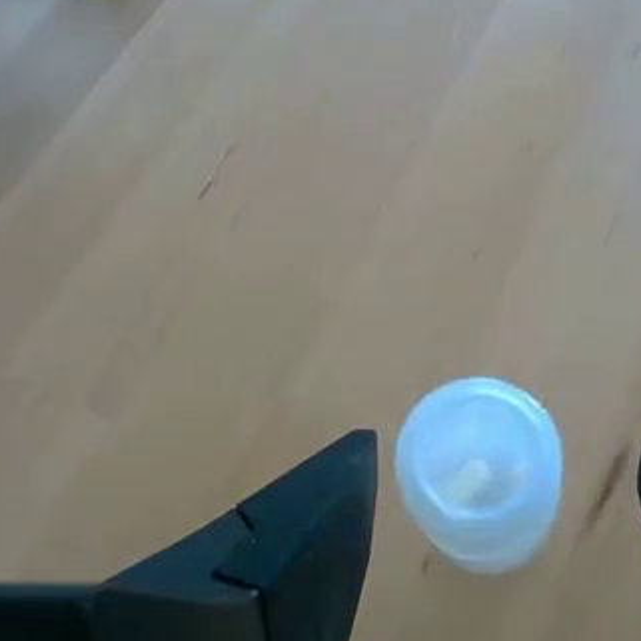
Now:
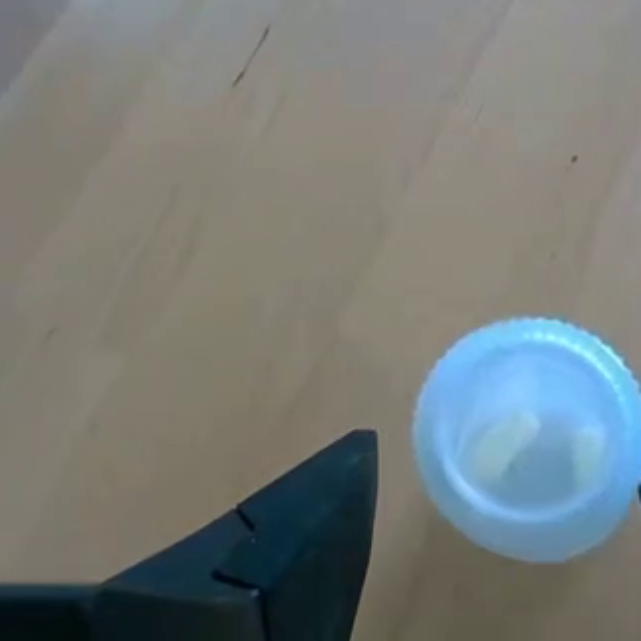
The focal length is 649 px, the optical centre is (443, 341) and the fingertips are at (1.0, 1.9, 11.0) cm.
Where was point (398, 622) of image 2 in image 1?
[364, 630]
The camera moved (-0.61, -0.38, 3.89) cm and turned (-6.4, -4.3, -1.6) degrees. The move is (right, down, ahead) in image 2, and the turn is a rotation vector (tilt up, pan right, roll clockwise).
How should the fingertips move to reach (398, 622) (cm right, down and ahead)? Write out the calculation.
Match in image 1: (364, 630)
Lens distortion: small
Without the rotation = (364, 630) rotated by (6.4, 4.3, 1.6) degrees = (409, 544)
Disparity in y = 544 − 622 = -78 px
Pixels from centre = 544 − 341 = 203 px
Depth = (focal length × move down − pixels from centre × move ahead) ÷ disparity = (649 × (-0.38) − 203 × 3.89) ÷ (-78) = (-246.62 − 789.67) ÷ (-78) = -1036.29 ÷ (-78) = 13.3 cm
Right of the camera = (x − centre x) × depth ÷ focal length = (398 − 443) × 13.3 ÷ 649 = -0.9 cm
Down from the camera = (y − centre y) × depth ÷ focal length = (622 − 341) × 13.3 ÷ 649 = 5.8 cm
From the fingertips = (right, down, depth) − fingertips = (-0.9, 5.8, 13.3) − (1.0, 1.9, 11.0) = (-1.9, 3.9, 2.3) cm
Is that point where the fingertips would close? no
